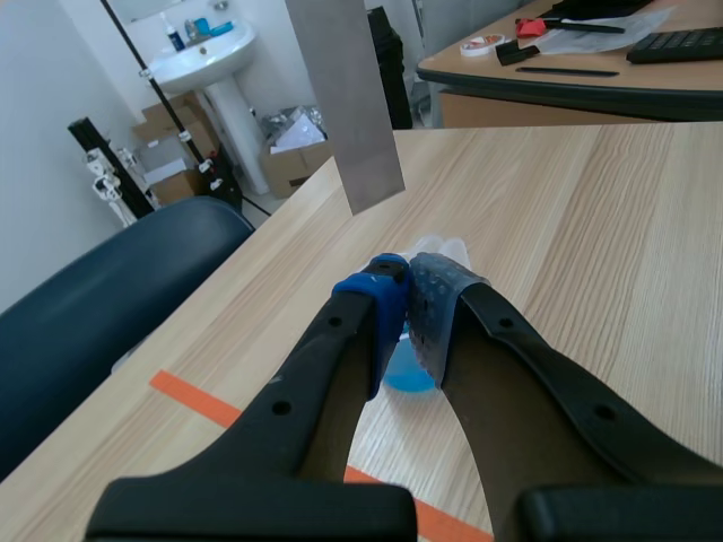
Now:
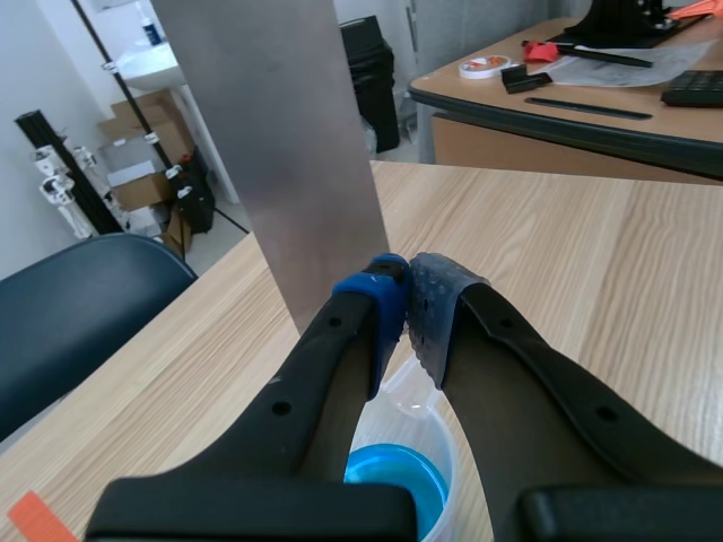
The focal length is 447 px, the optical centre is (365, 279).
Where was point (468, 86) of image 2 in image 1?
[468, 62]
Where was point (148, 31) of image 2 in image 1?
[173, 38]
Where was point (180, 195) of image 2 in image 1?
[212, 187]
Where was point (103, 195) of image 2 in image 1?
[144, 192]
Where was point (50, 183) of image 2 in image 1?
[101, 182]
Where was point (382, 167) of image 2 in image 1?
[397, 135]
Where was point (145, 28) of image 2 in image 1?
[169, 36]
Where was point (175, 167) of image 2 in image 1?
[207, 161]
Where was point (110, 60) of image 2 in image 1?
[145, 67]
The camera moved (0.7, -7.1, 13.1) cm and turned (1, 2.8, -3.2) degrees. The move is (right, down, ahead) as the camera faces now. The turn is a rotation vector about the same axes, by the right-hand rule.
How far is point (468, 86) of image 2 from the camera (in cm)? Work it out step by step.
Same point in image 1: (468, 62)
Lens distortion: small
With the camera's turn undone = (468, 62) rotated by (-1, -2.8, 3.2) degrees = (456, 79)
Parallax in x = 456 - 468 = -12 px
Pixels from centre = 456 - 365 = 91 px
Depth = (focal length * move right - pixels from centre * move ahead) / parallax = (447 * 0.7 - 91 * 13.1) / (-12) = (312.9 - 1192.1) / (-12) = -879.2 / (-12) = 73.3 cm
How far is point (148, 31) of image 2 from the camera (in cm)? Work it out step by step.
Same point in image 1: (173, 38)
Lens distortion: small
With the camera's turn undone = (173, 38) rotated by (-1, -2.8, 3.2) degrees = (162, 32)
Parallax in x = 162 - 148 = 14 px
Pixels from centre = 162 - 365 = -203 px
Depth = (focal length * move right - pixels from centre * move ahead) / parallax = (447 * 0.7 - (-203) * 13.1) / 14 = (312.9 - (-2659.3)) / 14 = 2972.2 / 14 = 212.3 cm
